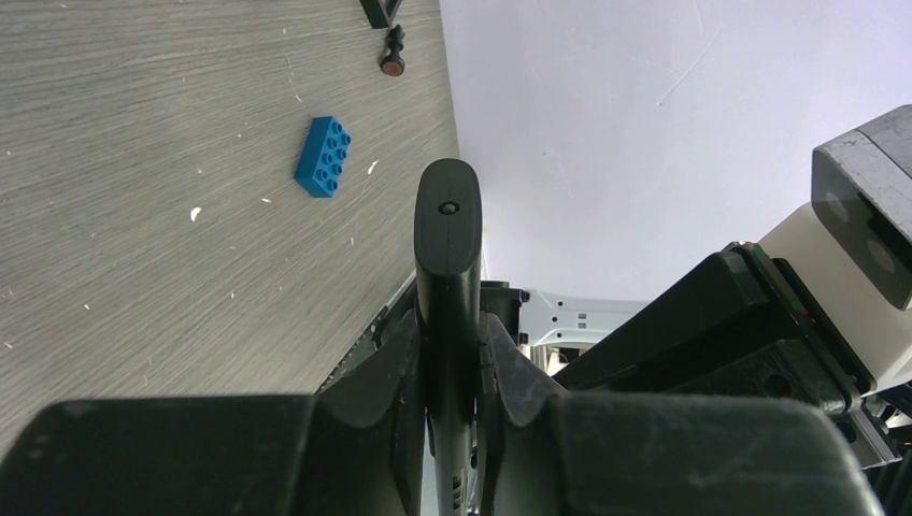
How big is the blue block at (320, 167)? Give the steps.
True size ≈ 6.8 cm
Endpoints: (311, 195), (336, 120)
Size in the image = sqrt((336 - 311)^2 + (195 - 120)^2) = 79 px
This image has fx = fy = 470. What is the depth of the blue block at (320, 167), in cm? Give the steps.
Depth = focal length * true size / size in the image = 470 * 6.8 / 79 = 40.5 cm
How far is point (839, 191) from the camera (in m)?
0.13
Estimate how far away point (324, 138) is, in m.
0.39
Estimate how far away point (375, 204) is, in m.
0.51
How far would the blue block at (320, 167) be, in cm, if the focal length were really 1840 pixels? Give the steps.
Depth = focal length * true size / size in the image = 1840 * 6.8 / 79 = 158.4 cm
